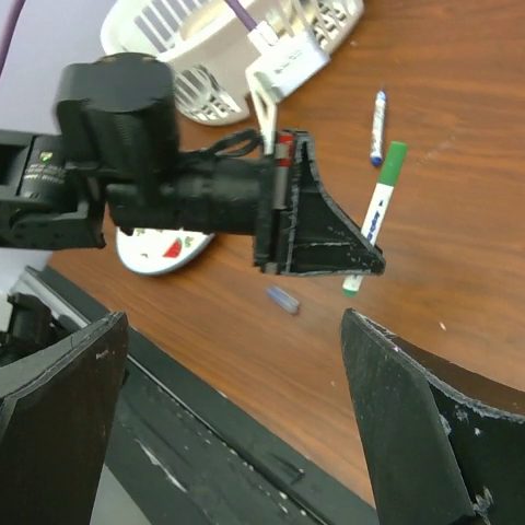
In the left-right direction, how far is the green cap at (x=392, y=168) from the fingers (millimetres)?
Right by 113 mm.
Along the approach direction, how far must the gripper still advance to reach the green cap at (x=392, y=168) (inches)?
Approx. 7 in.
